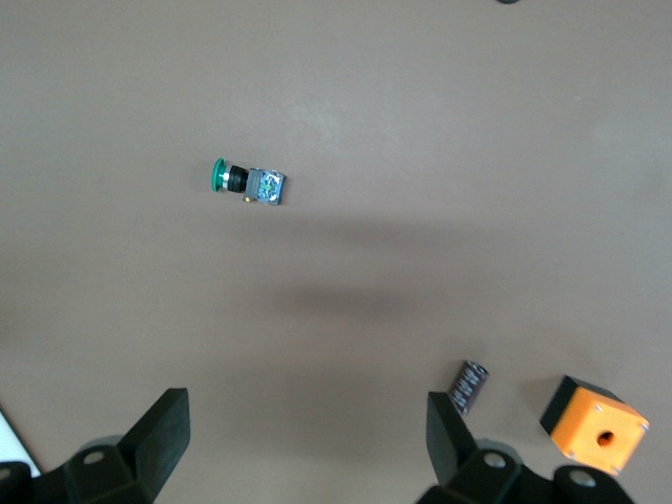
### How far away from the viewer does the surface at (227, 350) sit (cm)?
I'd say 51.8 centimetres.

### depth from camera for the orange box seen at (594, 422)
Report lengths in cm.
46.5 centimetres or so.

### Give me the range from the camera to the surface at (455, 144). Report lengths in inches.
That's 18.2 inches.

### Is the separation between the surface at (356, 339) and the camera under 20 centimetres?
no

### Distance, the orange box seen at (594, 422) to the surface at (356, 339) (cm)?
About 29.1 centimetres, straight-line.

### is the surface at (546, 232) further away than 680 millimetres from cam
no

